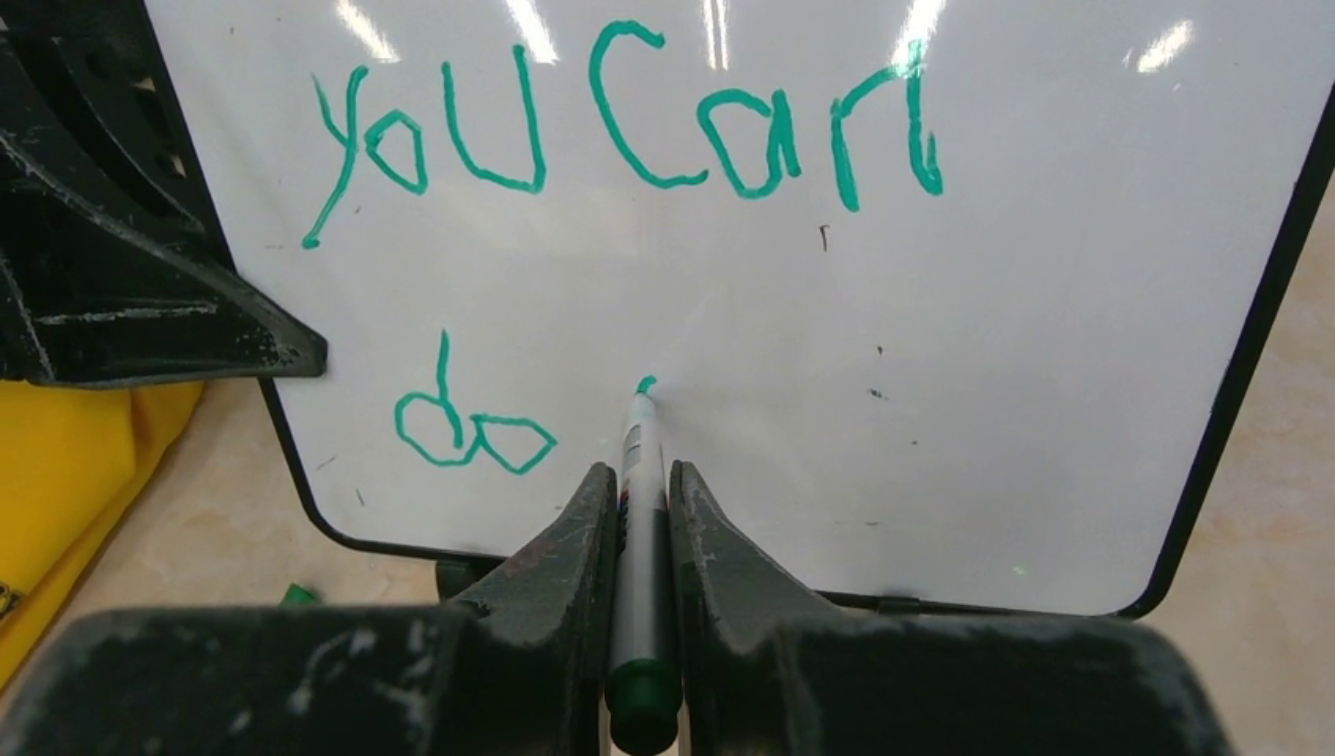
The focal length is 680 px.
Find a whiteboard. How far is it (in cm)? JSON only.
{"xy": [896, 216], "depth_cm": 17.8}
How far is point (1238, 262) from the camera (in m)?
0.167
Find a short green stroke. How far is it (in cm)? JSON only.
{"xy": [447, 460], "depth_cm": 24.2}
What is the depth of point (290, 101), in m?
0.193
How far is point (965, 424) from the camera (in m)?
0.200
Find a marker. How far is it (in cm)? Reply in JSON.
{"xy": [641, 657], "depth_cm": 8.8}
